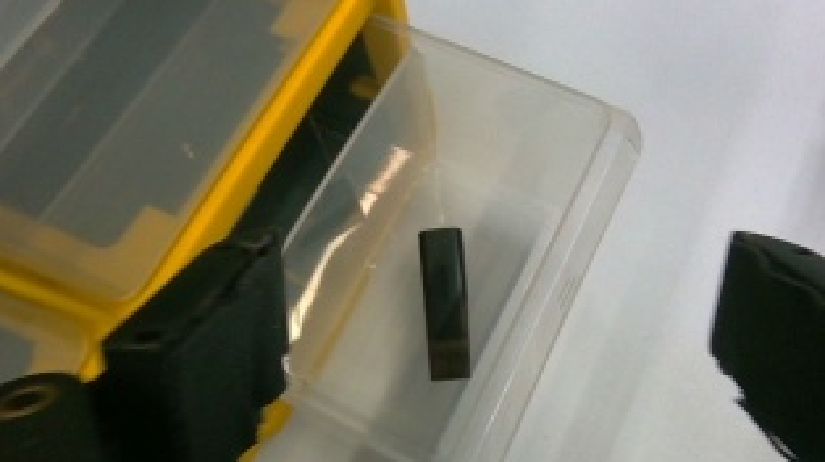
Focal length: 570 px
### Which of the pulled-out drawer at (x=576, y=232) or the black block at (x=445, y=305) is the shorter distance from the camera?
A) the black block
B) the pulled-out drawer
B

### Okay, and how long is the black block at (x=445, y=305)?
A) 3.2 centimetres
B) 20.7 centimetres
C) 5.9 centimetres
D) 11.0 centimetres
C

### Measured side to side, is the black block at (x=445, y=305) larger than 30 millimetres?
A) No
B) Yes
A

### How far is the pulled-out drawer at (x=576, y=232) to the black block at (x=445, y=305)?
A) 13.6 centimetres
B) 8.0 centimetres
B

